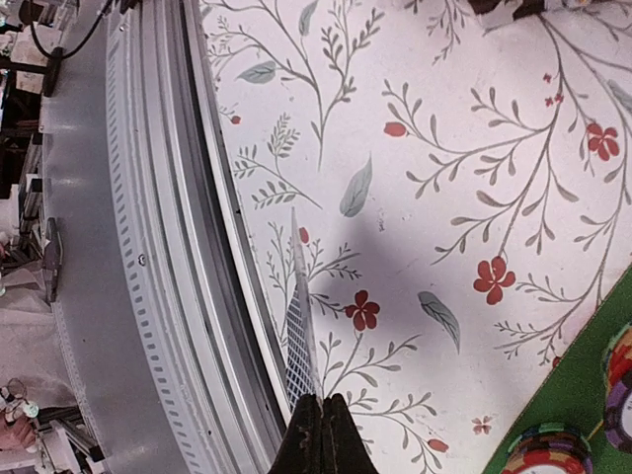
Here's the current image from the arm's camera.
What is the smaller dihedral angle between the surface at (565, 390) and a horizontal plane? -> Around 3°.
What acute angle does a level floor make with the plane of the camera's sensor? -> Around 33°.
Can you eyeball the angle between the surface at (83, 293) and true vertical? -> Around 90°.
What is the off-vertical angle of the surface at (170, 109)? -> Around 89°.
